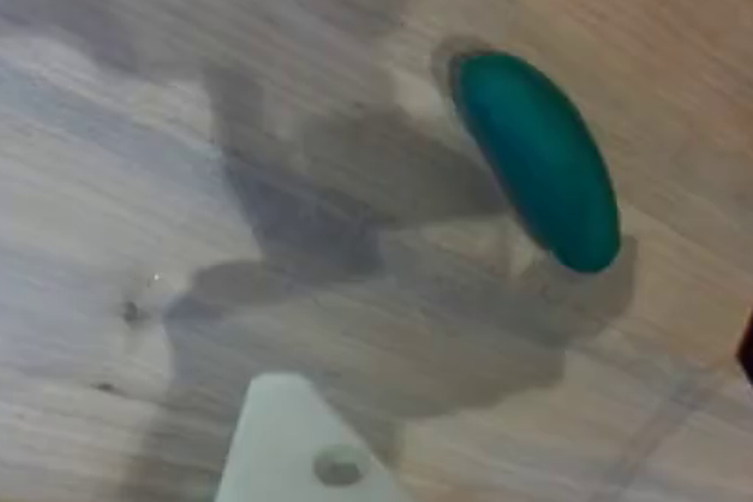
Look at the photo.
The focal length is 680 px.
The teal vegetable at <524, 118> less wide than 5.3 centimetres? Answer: Yes.
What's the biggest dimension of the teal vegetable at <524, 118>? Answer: 8.8 centimetres.
